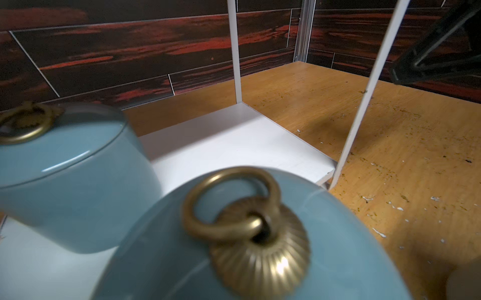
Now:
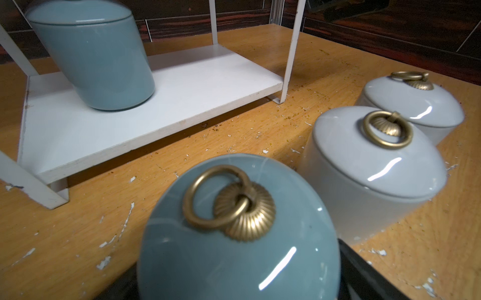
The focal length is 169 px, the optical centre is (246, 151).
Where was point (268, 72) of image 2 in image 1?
[314, 151]
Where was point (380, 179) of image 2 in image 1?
out of view
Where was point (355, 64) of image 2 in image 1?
[413, 110]
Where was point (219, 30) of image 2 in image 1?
[242, 76]
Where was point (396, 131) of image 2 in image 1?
out of view
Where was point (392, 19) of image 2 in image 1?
[453, 52]
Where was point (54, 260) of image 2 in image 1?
out of view
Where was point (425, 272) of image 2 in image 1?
out of view
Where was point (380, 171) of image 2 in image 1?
out of view
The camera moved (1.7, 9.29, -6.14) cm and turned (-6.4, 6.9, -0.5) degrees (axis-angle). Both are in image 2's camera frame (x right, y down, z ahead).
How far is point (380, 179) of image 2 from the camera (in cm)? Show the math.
In image 1: out of view, so can't triangulate
Depth by eye ≈ 8.5 cm
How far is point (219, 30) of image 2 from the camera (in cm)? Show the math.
In image 1: (242, 76)
Lens distortion: small, but non-square pixels can throw off triangulation
Depth by eye ≈ 59.8 cm
